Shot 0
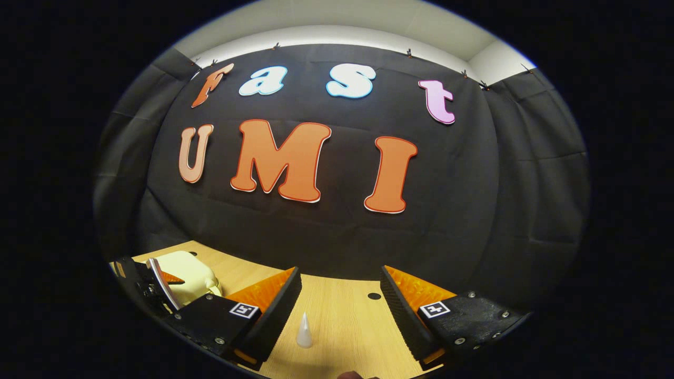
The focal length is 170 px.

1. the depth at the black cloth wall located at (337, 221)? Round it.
Approx. 0.56 m
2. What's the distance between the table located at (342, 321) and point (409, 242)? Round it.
Approx. 0.40 m
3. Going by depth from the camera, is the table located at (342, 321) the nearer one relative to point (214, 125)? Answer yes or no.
Yes
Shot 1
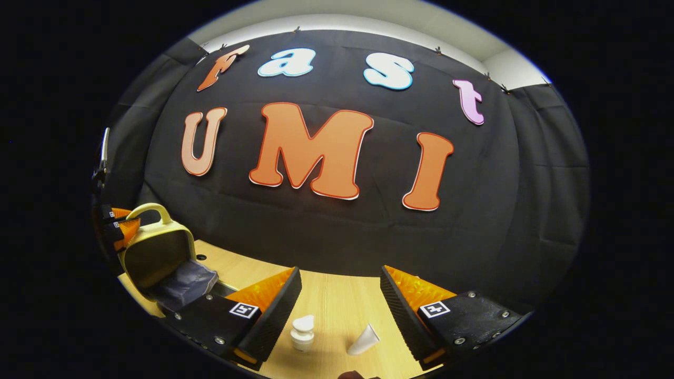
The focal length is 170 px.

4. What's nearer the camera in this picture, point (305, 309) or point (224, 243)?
Point (305, 309)
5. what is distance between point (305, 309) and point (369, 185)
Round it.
Approx. 0.47 m
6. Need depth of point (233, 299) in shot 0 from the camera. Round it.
Approx. 0.07 m
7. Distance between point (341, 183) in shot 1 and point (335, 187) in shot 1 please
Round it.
Approx. 0.02 m
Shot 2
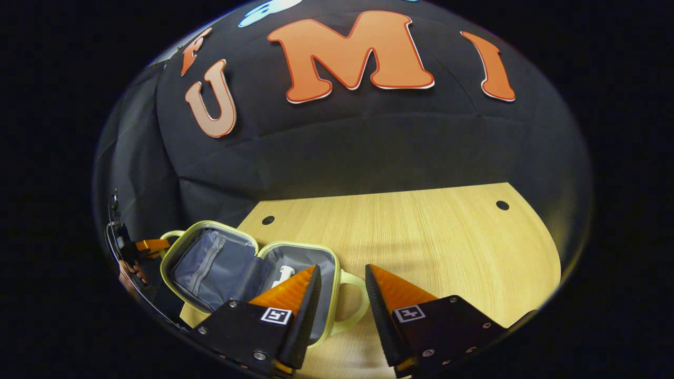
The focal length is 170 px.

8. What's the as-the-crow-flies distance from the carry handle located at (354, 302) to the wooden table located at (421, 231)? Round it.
Approx. 0.25 m
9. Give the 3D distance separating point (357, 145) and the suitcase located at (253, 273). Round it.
Approx. 0.43 m
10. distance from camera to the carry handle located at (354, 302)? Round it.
Approx. 0.27 m
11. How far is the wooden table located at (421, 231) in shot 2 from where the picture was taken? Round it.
Approx. 0.38 m
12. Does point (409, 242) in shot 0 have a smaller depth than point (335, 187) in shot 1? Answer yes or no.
No
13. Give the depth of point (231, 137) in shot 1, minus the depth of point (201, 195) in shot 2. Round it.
-0.13 m
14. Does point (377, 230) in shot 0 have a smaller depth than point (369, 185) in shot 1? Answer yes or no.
No
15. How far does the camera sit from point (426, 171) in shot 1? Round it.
Approx. 0.49 m
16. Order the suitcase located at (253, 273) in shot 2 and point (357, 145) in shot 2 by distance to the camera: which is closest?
The suitcase located at (253, 273) in shot 2
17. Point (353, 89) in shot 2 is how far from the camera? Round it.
Approx. 0.30 m
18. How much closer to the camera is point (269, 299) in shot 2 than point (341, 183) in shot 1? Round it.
0.40 m
